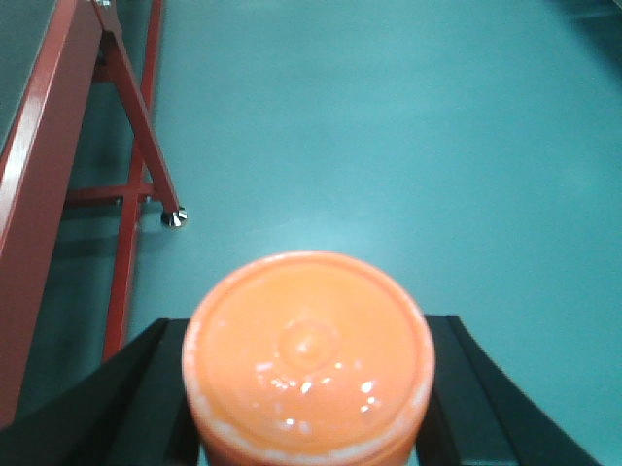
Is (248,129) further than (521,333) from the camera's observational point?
Yes

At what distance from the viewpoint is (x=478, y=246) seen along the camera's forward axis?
1333 millimetres

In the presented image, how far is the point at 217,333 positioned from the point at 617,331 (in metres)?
1.319

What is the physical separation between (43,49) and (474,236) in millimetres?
1123

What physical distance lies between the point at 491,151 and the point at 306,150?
0.588 metres

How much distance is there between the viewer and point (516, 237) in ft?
4.430

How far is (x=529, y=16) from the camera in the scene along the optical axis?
195.7cm

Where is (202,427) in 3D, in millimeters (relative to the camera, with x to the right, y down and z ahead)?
(-20, 44, 97)

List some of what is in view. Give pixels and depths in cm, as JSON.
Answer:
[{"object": "cylindrical capacitor", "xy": [309, 354], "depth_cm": 10.4}]

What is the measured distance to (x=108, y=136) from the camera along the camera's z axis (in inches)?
63.48

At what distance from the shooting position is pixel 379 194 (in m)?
1.446

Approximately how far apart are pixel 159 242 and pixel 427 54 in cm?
120.8

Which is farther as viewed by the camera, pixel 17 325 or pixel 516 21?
pixel 516 21

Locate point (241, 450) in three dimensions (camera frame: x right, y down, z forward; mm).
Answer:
(-11, 45, 91)

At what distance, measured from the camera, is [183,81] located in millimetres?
1772

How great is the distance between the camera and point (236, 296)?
115 mm

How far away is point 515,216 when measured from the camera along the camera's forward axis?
4.555 ft
